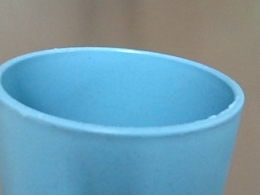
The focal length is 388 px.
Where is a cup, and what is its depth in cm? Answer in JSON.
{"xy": [115, 175], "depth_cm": 9.1}
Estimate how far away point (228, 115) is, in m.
0.101
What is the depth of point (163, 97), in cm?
14.5
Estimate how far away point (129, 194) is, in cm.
9.3
